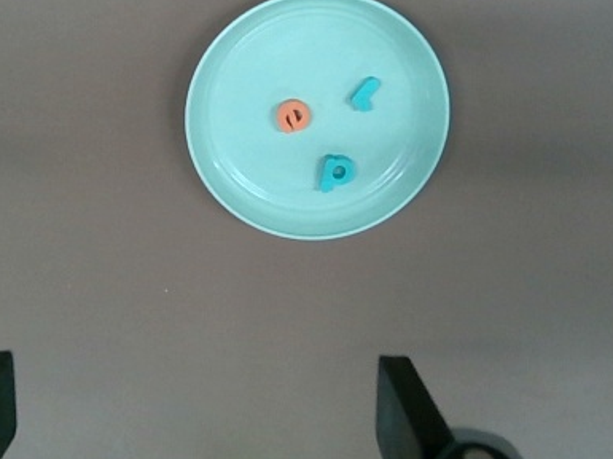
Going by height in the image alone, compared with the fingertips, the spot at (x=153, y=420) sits lower.
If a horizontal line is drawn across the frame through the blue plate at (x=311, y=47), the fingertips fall below it.
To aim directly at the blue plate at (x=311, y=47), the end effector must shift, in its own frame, up.
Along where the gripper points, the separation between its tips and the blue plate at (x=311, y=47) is 0.314 meters.
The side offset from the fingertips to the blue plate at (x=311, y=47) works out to 0.065 meters to the right.
